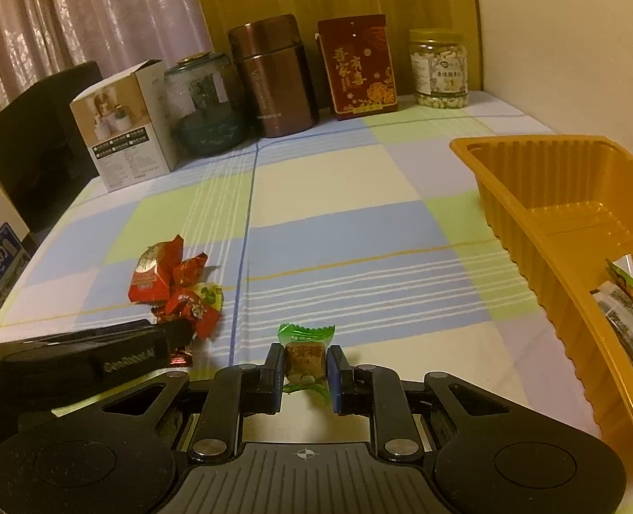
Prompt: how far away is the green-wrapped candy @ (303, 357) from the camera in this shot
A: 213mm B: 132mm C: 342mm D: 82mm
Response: B

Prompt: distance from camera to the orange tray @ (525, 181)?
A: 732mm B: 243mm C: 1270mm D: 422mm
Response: B

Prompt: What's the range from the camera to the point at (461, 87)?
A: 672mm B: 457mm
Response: B

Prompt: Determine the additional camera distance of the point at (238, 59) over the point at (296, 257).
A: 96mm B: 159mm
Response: B

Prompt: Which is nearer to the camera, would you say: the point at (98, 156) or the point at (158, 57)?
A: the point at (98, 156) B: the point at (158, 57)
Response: A

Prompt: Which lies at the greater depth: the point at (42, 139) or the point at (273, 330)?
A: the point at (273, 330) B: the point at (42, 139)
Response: B

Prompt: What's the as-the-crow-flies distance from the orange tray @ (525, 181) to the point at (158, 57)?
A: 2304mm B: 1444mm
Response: B

